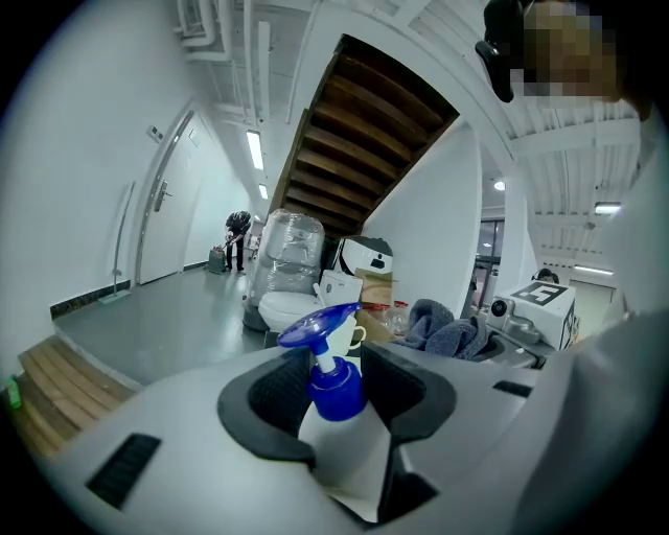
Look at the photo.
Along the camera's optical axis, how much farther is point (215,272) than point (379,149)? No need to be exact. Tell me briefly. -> by 1.1 metres
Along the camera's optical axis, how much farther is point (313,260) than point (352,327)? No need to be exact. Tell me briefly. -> by 1.0 metres
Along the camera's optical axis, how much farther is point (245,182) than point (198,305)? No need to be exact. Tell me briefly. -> by 2.3 metres
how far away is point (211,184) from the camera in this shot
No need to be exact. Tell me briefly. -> Estimated at 2.1 metres.
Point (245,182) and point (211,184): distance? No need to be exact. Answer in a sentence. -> My estimate is 1.8 metres.
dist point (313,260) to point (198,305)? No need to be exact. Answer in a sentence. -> It's about 1.3 metres.
